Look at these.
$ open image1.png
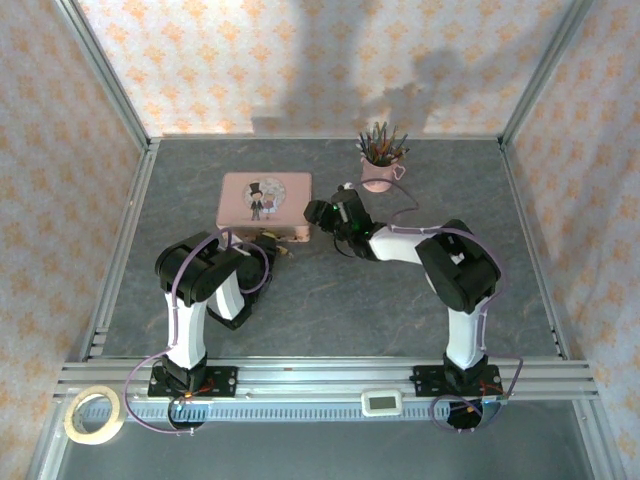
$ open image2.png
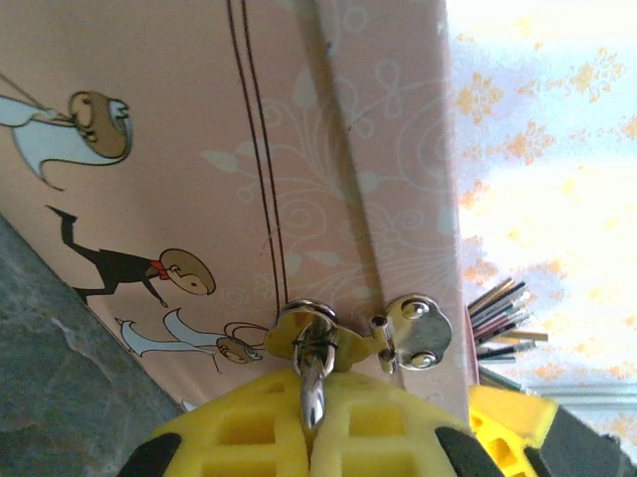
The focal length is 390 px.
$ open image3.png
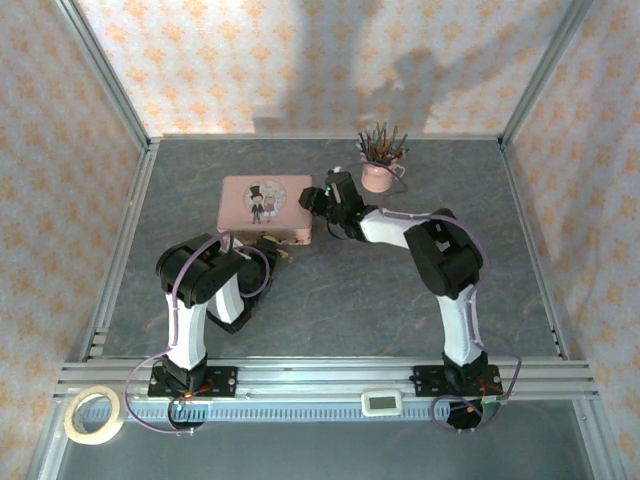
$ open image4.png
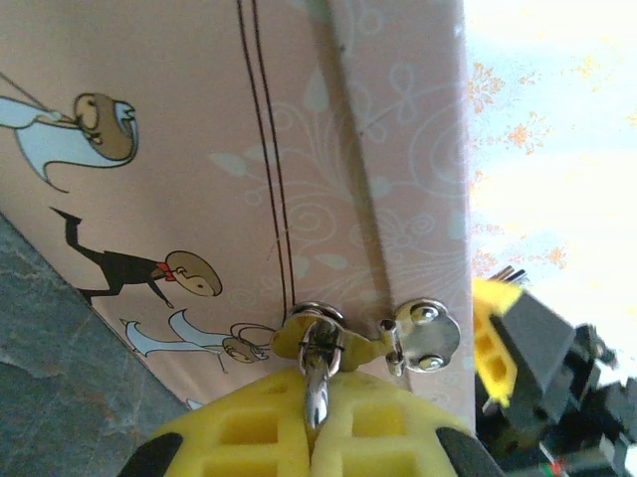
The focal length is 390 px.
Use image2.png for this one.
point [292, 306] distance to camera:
3.2 in.
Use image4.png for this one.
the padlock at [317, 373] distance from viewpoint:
2.9 in.
